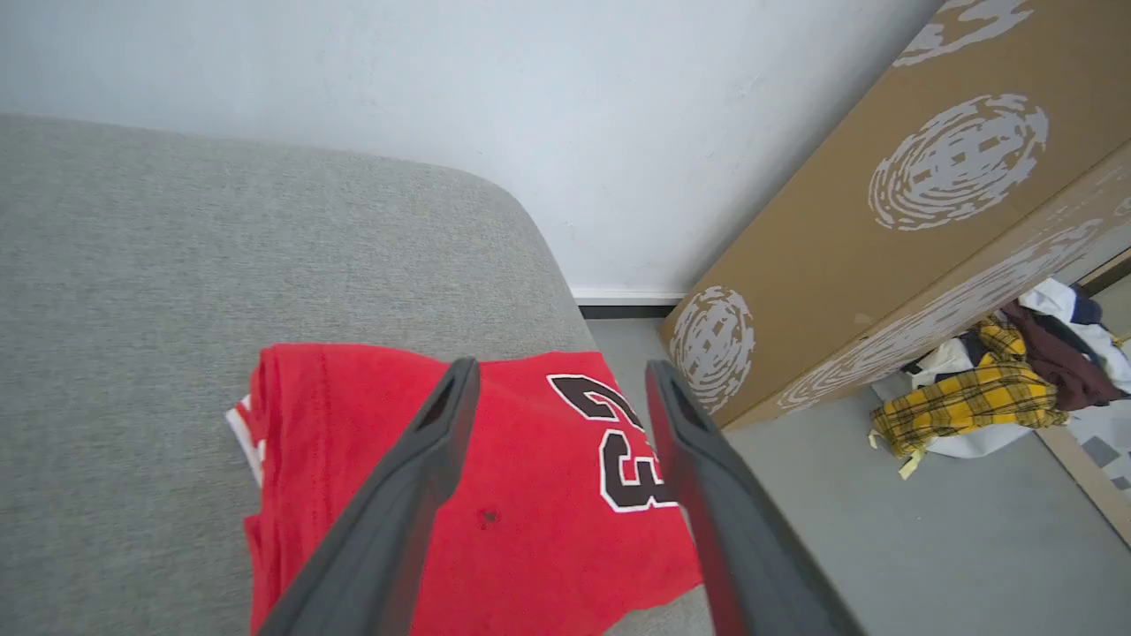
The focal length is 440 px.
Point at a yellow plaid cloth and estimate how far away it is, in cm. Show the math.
Location: (995, 394)
Opposite edges: (895, 454), (1029, 367)
Span in the image = √((1029 − 895)² + (454 − 367)²) = 160 px
Real span ≈ 25.0 cm
Distance from the camera = focal length × real span ÷ span in the image = 440 × 25.0 ÷ 160 = 68.8 cm
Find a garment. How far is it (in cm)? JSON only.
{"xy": [559, 548], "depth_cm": 18.3}
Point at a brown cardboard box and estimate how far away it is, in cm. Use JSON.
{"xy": [908, 213], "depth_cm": 50.1}
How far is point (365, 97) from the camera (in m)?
0.433
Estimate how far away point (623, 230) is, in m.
0.706
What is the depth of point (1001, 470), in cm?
87.8
